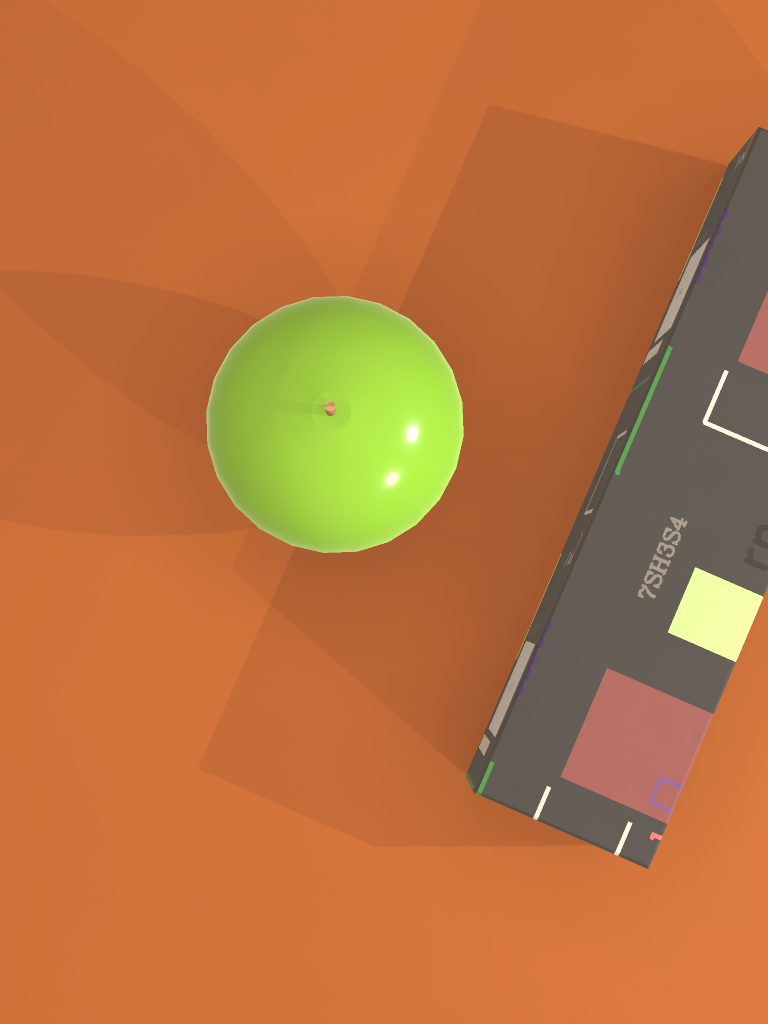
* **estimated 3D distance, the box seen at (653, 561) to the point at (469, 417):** 7.2 centimeters
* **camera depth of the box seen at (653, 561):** 38.4 centimeters
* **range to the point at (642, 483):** 38.5 centimeters
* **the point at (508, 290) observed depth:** 42.4 centimeters
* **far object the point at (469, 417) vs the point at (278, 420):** The point at (469, 417)
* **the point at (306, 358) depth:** 36.2 centimeters
